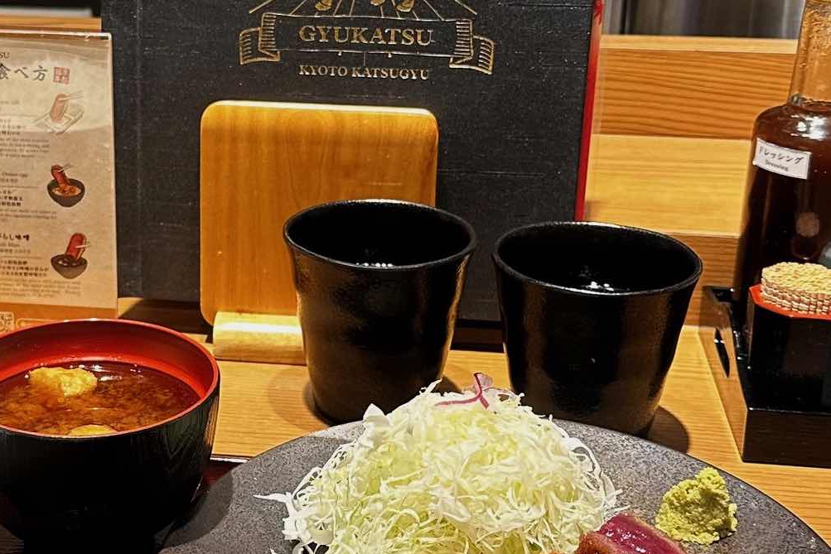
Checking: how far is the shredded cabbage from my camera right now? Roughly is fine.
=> 82 centimetres
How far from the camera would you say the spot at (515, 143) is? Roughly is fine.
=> 96 centimetres
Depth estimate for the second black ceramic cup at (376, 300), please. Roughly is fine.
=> 89 centimetres
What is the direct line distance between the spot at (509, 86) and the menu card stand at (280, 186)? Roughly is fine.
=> 12 centimetres
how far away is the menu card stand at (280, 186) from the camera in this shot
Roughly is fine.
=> 98 centimetres
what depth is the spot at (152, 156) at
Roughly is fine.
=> 99 centimetres
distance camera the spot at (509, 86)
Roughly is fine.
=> 95 centimetres
